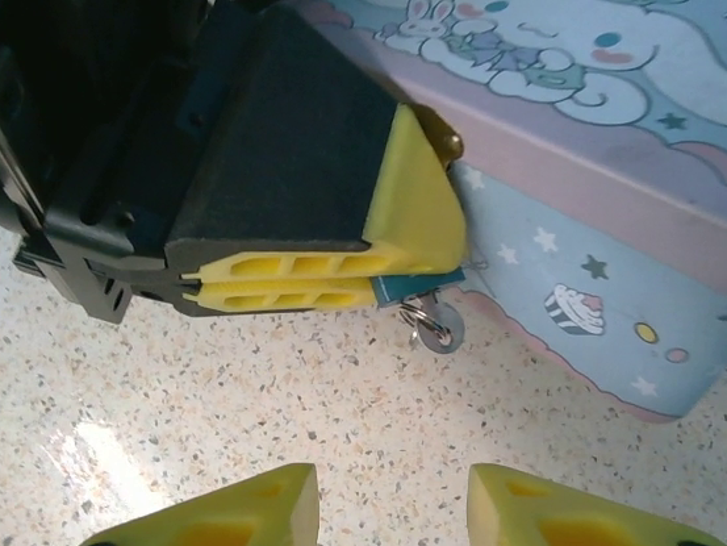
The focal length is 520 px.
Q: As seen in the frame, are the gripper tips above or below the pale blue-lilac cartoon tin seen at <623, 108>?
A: Below.
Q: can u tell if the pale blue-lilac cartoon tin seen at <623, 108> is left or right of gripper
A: Right.
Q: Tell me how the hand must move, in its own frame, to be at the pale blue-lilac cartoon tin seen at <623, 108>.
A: Right: 50 millimeters; up: 60 millimeters; forward: 48 millimeters.
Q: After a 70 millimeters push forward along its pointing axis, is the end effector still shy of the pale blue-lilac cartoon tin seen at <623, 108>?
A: No.
